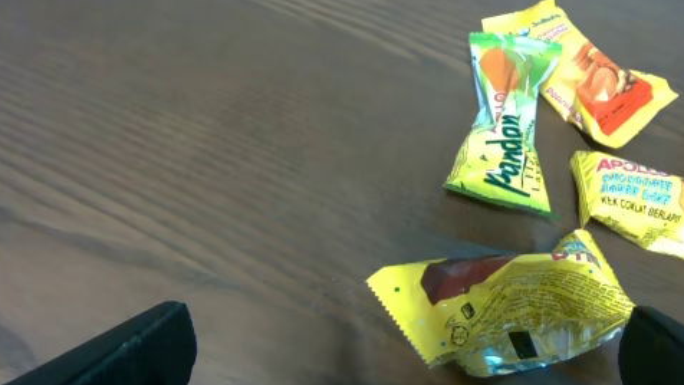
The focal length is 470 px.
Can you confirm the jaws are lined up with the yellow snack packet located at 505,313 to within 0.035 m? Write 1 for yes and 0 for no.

0

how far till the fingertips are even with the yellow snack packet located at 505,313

6.7 cm

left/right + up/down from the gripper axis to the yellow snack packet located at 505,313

right by 4.0 cm and down by 6.0 cm

